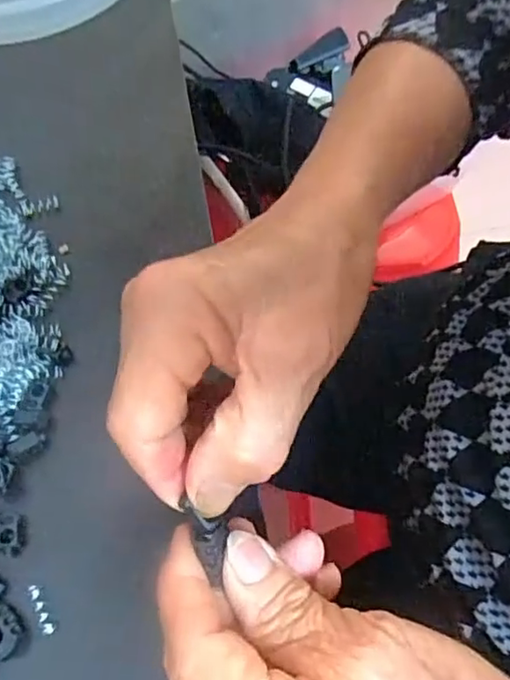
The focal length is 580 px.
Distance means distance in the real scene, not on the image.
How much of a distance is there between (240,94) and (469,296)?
312 mm

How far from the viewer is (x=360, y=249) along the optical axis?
0.605 feet

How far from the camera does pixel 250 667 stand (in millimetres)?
147

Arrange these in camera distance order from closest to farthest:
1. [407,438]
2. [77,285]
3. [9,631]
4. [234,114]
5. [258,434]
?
[258,434] < [9,631] < [77,285] < [407,438] < [234,114]

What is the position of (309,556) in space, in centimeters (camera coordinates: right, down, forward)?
(1.8, 7.5, 19.8)

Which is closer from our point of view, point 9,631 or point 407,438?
point 9,631

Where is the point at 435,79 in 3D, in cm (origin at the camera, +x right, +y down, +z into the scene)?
(7.7, -11.2, 25.9)

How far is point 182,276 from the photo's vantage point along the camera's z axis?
6.29 inches

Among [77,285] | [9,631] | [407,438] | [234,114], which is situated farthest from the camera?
[234,114]

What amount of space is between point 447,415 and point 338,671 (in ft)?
0.589

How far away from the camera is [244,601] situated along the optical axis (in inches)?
6.89

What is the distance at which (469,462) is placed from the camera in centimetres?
28.8

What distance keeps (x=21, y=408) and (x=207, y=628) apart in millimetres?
135

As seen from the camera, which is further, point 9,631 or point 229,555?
point 9,631

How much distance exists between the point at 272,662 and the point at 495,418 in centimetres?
16.5

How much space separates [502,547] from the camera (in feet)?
0.896

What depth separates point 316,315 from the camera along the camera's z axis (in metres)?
0.167

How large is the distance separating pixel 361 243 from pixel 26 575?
182mm

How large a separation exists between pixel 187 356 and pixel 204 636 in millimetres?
75

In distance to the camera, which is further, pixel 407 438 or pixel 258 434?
pixel 407 438

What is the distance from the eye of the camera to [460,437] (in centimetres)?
29.5

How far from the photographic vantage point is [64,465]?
248 millimetres

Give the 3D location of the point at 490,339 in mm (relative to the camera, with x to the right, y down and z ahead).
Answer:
(119, 1, 307)
